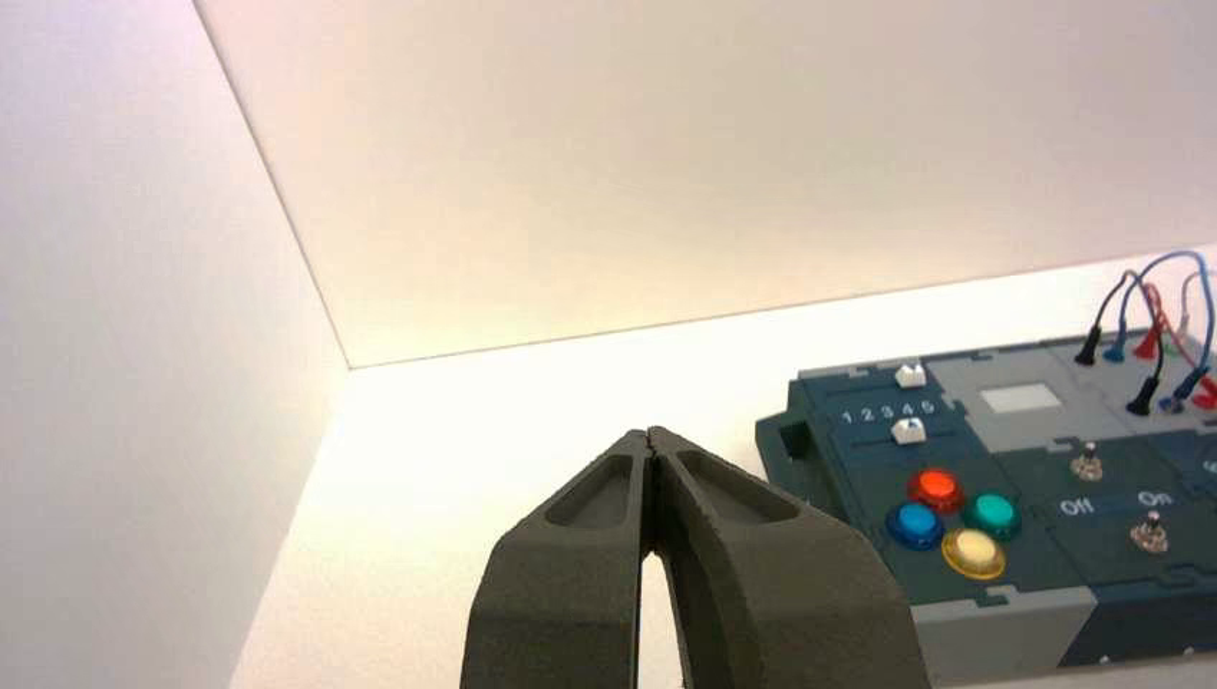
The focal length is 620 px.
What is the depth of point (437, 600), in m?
0.471
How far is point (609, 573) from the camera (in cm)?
7.6
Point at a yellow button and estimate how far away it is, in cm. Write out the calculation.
Position in the image: (973, 556)
Edges: (973, 530), (973, 577)
Span in pixels = 577 − 530 = 47 px
Real span ≈ 2.7 cm
Depth = focal length × real span / span in pixels = 620 × 2.7 / 47 = 35.6 cm
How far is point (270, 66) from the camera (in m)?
0.543
